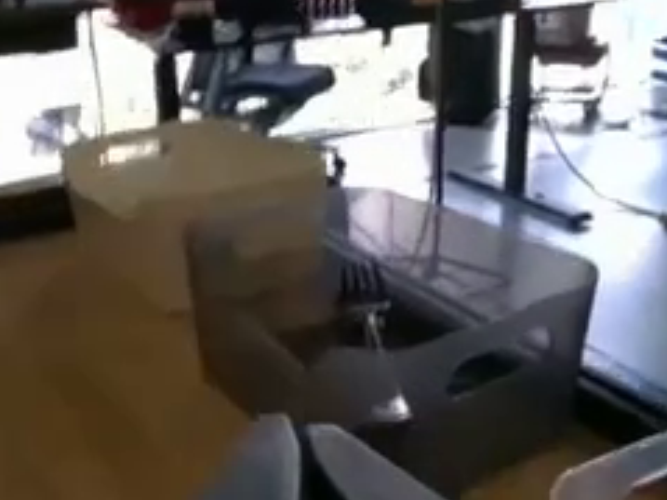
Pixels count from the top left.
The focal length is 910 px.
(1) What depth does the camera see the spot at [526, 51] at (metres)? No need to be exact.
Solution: Somewhere near 3.4 meters.
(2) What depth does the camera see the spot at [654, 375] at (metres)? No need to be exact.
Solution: Somewhere near 2.3 meters.
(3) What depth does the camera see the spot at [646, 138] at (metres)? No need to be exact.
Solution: Somewhere near 4.3 meters.
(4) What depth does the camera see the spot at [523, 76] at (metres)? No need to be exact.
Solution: Somewhere near 3.4 meters.
